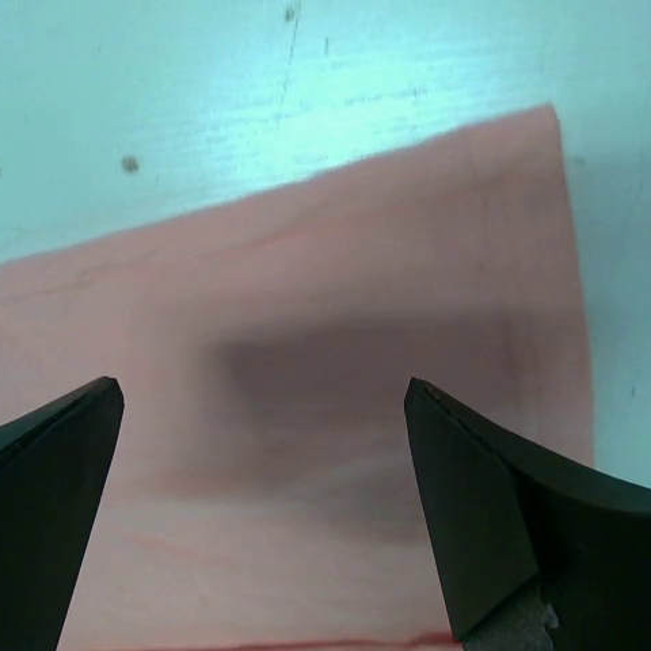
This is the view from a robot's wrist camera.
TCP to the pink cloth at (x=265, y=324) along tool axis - 1.7 inches
